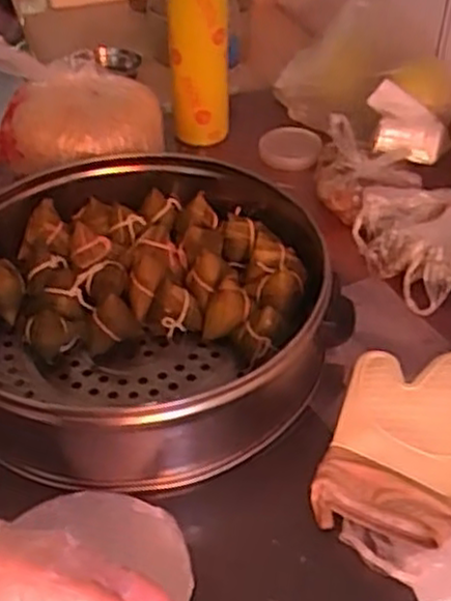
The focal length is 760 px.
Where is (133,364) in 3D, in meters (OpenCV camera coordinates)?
(-0.108, 0.075, 0.890)

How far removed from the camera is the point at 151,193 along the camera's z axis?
1.064 m

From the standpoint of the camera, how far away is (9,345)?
91.8 cm

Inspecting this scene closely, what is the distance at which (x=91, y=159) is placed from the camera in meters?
1.048

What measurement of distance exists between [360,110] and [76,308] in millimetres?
554

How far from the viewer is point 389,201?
102.5cm

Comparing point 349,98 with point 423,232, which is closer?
point 423,232

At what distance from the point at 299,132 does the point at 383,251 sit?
36.6 cm

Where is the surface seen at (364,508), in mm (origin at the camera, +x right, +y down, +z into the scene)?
(132, 198, 727)

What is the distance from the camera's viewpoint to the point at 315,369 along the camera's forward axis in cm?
85.8

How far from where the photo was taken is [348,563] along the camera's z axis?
707 mm

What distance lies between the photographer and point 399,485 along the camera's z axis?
73.2 centimetres

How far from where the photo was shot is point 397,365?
2.905ft

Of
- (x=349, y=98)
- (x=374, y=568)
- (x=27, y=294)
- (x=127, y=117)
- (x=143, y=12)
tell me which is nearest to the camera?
(x=374, y=568)

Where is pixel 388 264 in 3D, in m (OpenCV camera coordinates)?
(0.213, -0.047, 1.001)

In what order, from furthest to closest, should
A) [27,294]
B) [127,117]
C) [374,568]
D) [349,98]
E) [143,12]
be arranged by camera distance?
[143,12] > [349,98] > [127,117] > [27,294] > [374,568]

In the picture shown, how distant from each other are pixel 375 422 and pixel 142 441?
0.800 ft

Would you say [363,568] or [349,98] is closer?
[363,568]

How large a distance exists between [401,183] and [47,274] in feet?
1.637

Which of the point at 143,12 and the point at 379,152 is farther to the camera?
the point at 143,12

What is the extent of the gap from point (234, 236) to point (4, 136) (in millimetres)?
394

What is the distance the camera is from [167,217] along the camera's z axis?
3.400 ft

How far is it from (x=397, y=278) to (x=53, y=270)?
43.9 cm
